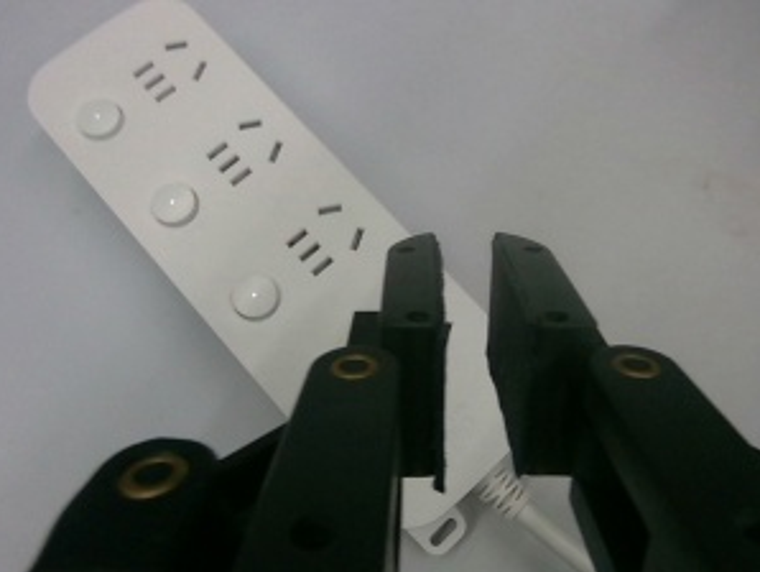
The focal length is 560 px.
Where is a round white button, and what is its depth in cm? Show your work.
Position in the image: (256, 297)
Opposite edges: (233, 298), (279, 298)
Span in the image = 279 - 233 = 46 px
Real span: about 1.4 cm
Depth = focal length * real span / span in the image = 560 * 1.4 / 46 = 17.0 cm
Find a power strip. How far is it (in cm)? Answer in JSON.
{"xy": [256, 220], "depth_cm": 18.1}
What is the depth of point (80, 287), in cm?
20.6
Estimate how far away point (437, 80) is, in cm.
23.2
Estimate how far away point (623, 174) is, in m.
0.22
